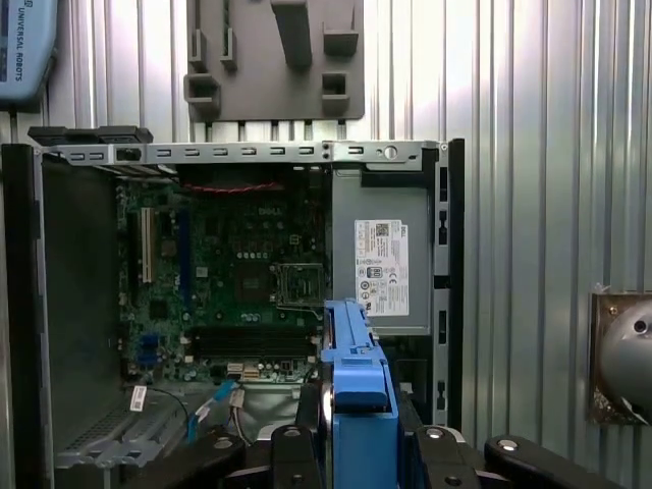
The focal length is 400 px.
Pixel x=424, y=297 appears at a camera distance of 325 mm.
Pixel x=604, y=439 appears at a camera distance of 491 mm.
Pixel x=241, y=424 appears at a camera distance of 480 mm.
